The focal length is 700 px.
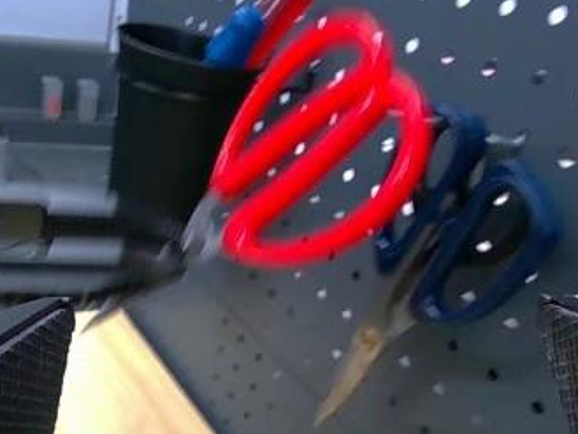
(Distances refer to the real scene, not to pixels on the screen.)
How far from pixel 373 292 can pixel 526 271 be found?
11.6 centimetres

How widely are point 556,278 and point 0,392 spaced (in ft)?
0.75

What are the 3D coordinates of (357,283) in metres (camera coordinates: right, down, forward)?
(0.035, 0.034, 0.356)

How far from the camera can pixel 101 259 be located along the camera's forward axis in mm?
235

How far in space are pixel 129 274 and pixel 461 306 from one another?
133 millimetres

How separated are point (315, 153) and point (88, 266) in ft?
0.28

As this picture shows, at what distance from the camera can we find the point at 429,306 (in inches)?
10.72

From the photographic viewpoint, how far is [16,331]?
82mm

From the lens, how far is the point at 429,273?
0.894ft

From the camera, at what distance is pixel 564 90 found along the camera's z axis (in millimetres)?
257

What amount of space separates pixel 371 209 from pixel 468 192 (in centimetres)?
4.3

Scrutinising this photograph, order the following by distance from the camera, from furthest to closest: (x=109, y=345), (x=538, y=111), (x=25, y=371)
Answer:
(x=109, y=345) → (x=538, y=111) → (x=25, y=371)

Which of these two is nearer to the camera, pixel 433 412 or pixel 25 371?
pixel 25 371

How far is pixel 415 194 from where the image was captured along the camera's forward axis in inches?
11.07

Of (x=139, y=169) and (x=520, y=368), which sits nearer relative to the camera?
(x=520, y=368)

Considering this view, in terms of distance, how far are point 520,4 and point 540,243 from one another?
0.10 m

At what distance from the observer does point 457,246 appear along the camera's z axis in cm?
26.2

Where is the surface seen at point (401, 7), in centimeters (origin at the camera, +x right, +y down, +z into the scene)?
(5.1, -9.5, 32.4)

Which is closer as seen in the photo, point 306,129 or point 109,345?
point 306,129

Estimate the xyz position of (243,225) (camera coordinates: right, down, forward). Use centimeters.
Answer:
(-1.6, 0.3, 23.4)

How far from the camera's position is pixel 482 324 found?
0.29m

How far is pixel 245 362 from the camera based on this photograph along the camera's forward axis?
465 millimetres

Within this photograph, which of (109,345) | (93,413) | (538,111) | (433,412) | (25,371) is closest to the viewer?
(25,371)
